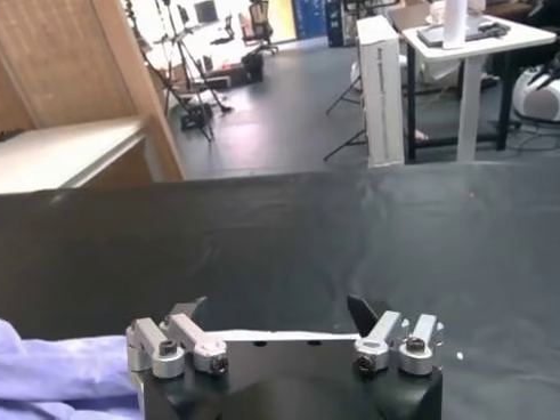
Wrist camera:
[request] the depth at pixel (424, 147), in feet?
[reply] 8.1
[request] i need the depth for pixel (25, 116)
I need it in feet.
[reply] 5.5
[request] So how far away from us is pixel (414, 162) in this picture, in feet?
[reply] 7.8
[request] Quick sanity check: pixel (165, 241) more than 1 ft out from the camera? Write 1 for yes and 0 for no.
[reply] 1
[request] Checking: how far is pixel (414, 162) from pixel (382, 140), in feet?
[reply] 3.8
